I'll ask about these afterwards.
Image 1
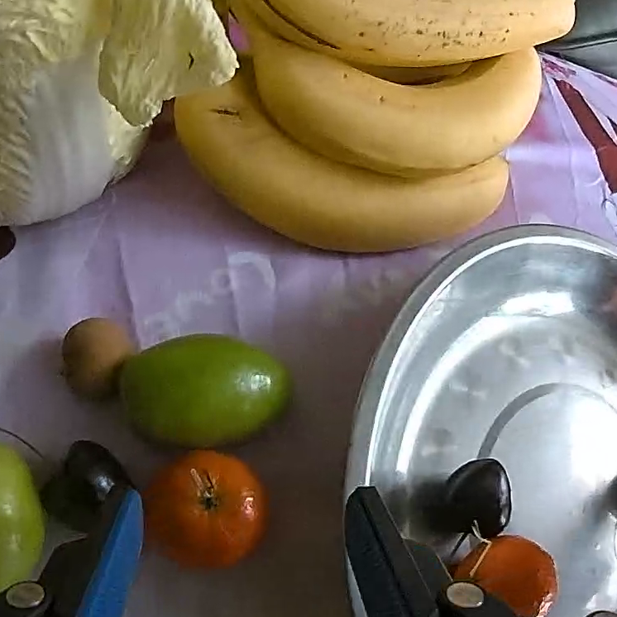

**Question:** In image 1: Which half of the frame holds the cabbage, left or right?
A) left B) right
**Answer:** A) left

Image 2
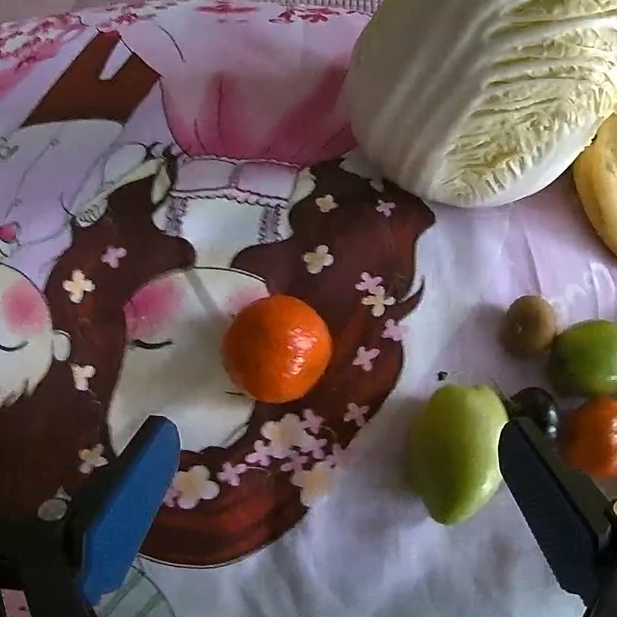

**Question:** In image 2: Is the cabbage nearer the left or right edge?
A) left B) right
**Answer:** B) right

